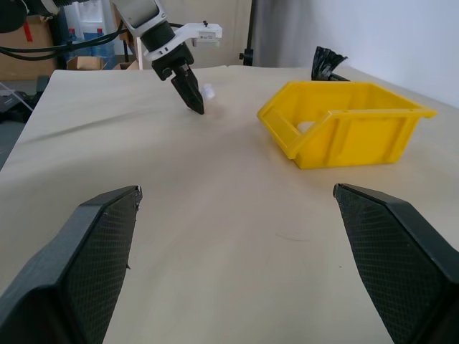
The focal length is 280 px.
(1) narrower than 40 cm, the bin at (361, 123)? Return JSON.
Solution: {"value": true}
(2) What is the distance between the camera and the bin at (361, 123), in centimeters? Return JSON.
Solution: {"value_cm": 32.6}
